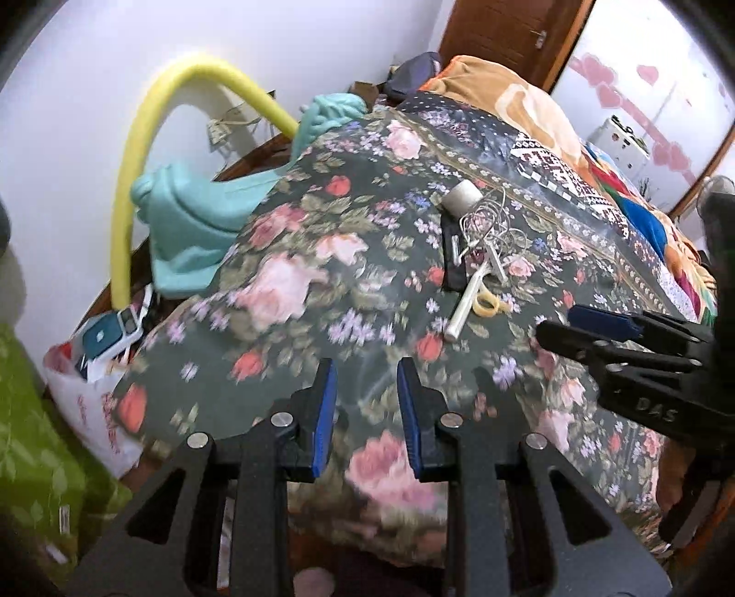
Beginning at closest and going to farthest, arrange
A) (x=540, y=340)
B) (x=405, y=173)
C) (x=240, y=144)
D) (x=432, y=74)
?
(x=540, y=340) → (x=405, y=173) → (x=240, y=144) → (x=432, y=74)

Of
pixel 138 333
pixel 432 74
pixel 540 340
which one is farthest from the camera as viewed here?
pixel 432 74

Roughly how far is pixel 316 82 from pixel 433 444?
1.343m

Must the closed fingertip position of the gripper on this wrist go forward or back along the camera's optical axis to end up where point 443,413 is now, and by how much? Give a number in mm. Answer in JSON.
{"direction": "back", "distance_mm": 50}

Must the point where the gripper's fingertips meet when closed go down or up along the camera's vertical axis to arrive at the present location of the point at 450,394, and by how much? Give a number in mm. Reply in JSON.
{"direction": "down", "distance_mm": 28}

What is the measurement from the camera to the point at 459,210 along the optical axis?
24.4cm

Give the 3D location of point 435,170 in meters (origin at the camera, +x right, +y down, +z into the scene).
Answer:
(0.085, -0.158, 0.324)

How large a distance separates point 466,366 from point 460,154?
0.311 m

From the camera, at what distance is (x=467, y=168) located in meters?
0.345

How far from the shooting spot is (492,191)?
1.093 ft

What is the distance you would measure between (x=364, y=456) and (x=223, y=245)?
60.0cm

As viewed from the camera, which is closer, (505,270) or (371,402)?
(371,402)

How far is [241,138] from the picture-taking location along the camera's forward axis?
78.9 cm

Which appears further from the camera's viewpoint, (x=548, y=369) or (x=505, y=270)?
(x=505, y=270)

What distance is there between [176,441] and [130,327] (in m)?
0.628

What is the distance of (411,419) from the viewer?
8.1 centimetres

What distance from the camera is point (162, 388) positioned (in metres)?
0.131

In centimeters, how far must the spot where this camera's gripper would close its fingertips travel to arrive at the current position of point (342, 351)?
4.9

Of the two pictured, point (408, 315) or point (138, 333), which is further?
point (138, 333)

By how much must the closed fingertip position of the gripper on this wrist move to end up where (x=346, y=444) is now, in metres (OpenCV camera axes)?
(-0.012, 0.048, 0.011)

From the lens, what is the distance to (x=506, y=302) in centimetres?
22.8

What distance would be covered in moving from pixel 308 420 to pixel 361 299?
4.68 inches

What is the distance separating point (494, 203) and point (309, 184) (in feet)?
0.752

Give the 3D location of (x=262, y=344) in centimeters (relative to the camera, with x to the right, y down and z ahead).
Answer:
(-6.7, 3.0, 16.8)

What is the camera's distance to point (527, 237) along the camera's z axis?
0.995 ft

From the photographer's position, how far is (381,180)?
0.259 m

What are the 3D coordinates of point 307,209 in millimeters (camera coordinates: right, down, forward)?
(-53, -76, 235)
